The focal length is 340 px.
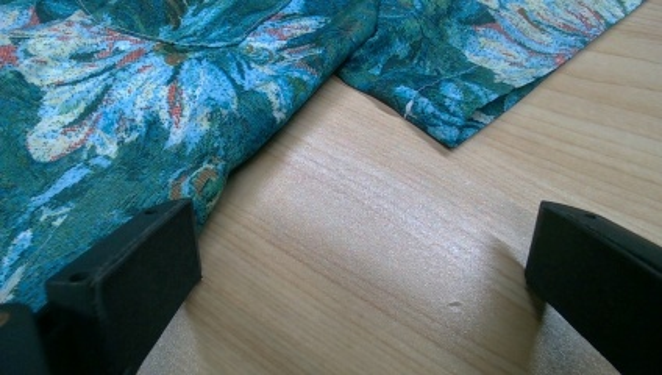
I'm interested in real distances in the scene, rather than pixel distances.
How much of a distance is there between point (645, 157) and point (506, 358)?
0.086m

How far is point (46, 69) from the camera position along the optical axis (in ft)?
0.396

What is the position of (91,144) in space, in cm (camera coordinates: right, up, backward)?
(-7.7, 1.4, -10.9)

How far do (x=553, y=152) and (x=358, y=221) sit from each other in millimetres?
72

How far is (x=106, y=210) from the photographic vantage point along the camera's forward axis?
3.81 inches

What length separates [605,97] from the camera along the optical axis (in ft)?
0.412

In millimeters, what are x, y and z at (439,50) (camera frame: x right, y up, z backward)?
(43, 54, -133)

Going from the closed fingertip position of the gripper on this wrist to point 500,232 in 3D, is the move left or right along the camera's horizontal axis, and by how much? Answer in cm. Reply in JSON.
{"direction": "right", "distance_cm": 4.3}

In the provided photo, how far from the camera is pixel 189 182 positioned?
0.099 meters

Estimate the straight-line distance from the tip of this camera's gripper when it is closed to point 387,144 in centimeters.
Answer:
2.4

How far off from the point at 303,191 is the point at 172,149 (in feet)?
0.140

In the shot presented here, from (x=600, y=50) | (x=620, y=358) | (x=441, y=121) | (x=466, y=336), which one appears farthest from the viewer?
(x=600, y=50)

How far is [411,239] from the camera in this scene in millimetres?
101

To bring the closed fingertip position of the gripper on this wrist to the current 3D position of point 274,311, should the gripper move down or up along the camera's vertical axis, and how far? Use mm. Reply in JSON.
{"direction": "down", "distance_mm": 27}

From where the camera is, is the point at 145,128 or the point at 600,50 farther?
the point at 600,50

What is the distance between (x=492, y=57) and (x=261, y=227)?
0.354 ft

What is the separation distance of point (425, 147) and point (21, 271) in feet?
0.402

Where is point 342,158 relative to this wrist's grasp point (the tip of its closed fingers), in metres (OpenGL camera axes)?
(-0.005, 0.016, -0.002)

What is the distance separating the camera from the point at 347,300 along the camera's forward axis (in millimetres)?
94

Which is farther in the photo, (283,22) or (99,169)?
(283,22)

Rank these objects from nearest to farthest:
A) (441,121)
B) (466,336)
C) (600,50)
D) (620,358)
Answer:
(620,358) < (466,336) < (441,121) < (600,50)

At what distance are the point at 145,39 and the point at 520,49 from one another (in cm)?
14.6

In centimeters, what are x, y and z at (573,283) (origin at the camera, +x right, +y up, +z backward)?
(5.2, -2.0, -7.2)

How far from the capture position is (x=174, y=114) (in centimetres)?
10.8

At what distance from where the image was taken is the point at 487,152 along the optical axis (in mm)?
115

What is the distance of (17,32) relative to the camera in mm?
131

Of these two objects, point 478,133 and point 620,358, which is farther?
point 478,133
